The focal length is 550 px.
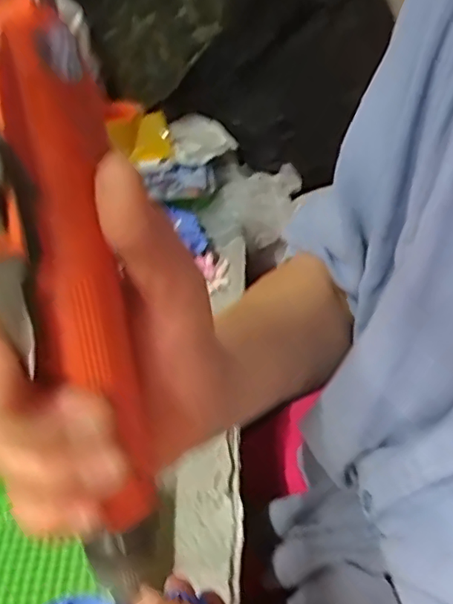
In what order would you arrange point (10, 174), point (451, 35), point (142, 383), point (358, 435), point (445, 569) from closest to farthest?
point (10, 174), point (142, 383), point (445, 569), point (451, 35), point (358, 435)

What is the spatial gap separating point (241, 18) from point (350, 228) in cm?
41.5

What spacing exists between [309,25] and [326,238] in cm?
46.0

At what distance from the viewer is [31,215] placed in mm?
154

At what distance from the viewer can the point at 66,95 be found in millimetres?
164

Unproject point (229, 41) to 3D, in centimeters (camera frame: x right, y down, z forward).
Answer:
(0.2, -29.3, 64.3)

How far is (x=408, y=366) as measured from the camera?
25.4 centimetres

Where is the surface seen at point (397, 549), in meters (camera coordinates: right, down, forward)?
(0.082, 0.119, 0.258)

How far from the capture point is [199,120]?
704 mm

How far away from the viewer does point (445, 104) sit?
254mm

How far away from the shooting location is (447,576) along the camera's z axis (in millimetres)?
226

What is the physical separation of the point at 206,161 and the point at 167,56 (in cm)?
12.4

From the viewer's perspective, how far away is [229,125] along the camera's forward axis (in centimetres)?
71.0

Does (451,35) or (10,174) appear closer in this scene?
(10,174)

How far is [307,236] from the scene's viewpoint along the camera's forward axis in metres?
0.37

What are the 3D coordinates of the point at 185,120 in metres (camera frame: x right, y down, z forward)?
(-0.051, -0.222, 0.691)

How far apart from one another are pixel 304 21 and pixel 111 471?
2.207 feet

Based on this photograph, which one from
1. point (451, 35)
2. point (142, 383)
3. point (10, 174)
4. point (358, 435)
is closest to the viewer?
point (10, 174)

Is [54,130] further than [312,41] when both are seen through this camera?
No

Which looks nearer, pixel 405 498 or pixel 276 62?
pixel 405 498

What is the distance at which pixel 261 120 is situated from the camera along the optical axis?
71.5cm

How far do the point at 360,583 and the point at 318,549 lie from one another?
0.121 ft

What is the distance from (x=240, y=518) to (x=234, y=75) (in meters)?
0.51
